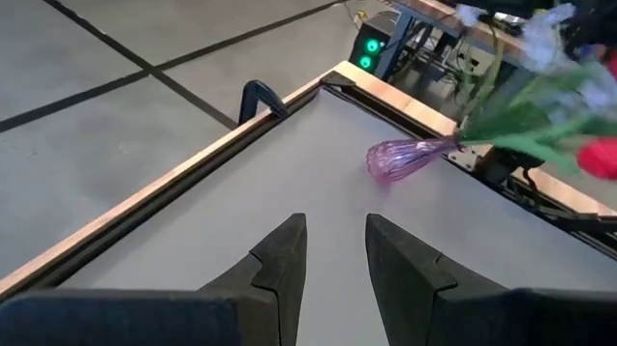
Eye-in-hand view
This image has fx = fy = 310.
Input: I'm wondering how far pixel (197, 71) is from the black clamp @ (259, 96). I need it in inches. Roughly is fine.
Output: 75 inches
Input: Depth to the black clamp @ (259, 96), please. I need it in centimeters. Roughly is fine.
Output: 57 centimeters
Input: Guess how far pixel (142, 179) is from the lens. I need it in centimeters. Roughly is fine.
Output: 150 centimeters
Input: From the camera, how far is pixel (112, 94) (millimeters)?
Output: 1852 millimeters
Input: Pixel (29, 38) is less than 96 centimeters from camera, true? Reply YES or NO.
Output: NO
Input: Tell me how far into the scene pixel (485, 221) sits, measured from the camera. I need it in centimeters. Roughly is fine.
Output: 52 centimeters
